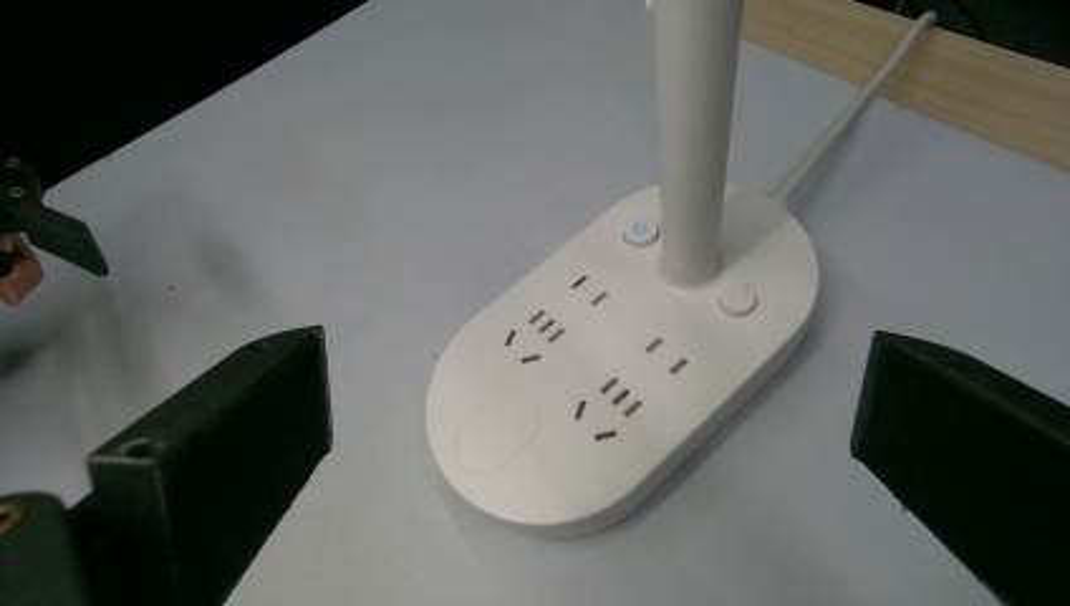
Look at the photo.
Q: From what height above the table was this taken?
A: The lens's height over the table is 8.8 inches.
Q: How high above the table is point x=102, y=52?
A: Relative to the table, the height of point x=102, y=52 is 1.1 inches.
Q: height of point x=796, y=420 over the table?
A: Relative to the table, the height of point x=796, y=420 is 0.0 inches.
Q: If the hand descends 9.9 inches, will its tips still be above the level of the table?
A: No
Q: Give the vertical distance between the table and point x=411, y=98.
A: Measured up from the table, point x=411, y=98 is at 0.0 inches.
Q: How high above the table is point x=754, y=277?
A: Relative to the table, the height of point x=754, y=277 is 1.2 inches.
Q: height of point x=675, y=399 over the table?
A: Measured up from the table, point x=675, y=399 is at 1.2 inches.
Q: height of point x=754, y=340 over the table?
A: Point x=754, y=340 is 1.2 inches above the table.
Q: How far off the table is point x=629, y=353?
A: Measured up from the table, point x=629, y=353 is at 1.2 inches.
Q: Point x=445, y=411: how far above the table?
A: Point x=445, y=411 is 1.2 inches above the table.
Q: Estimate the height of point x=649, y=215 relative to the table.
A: Measured up from the table, point x=649, y=215 is at 1.2 inches.
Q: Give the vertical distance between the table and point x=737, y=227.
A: Measured up from the table, point x=737, y=227 is at 1.2 inches.
